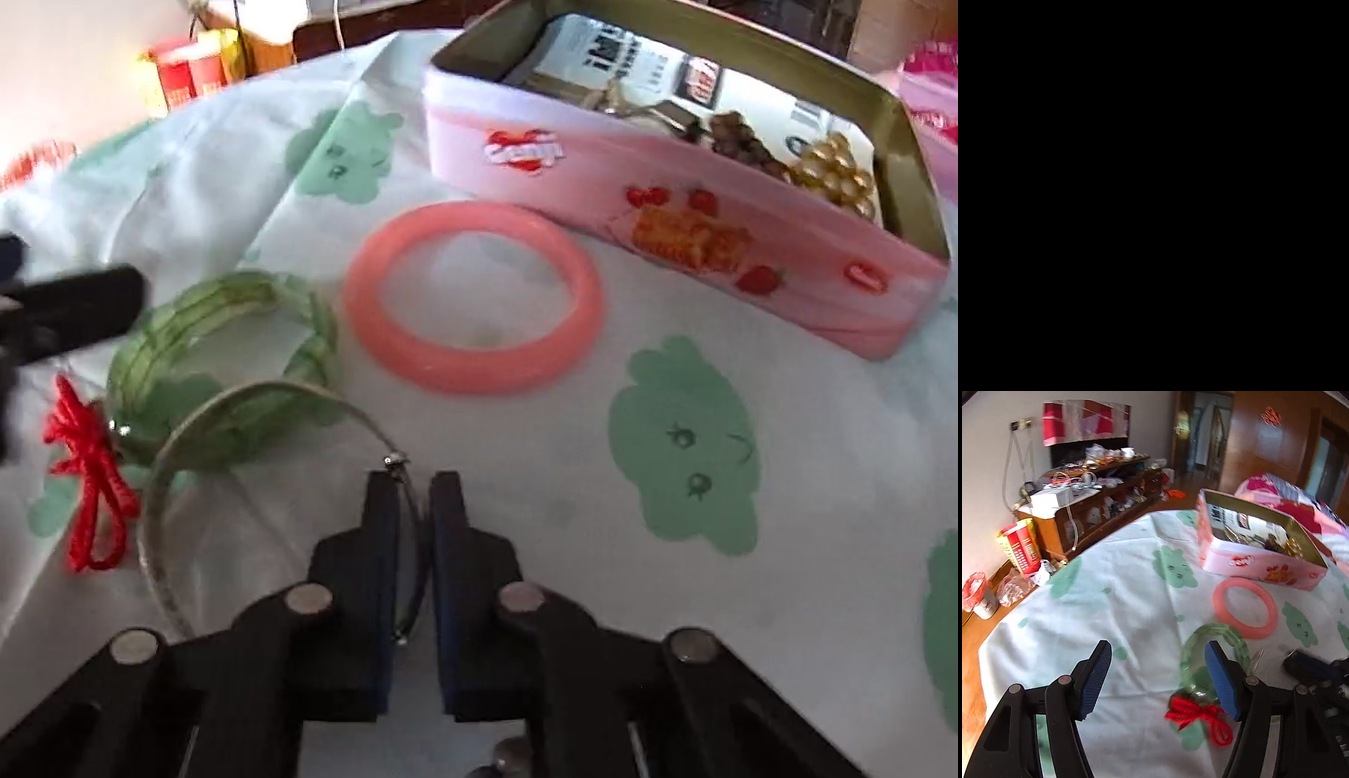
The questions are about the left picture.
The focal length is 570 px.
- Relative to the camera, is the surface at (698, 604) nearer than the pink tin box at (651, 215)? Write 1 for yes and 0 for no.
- 1
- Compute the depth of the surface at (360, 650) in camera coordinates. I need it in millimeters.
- 72 millimeters
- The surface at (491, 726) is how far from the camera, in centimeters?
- 9.8 centimeters
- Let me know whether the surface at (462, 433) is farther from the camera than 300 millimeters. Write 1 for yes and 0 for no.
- 0
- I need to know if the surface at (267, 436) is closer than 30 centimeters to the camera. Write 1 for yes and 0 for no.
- 1
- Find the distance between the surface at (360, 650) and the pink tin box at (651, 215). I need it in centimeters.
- 15.2 centimeters
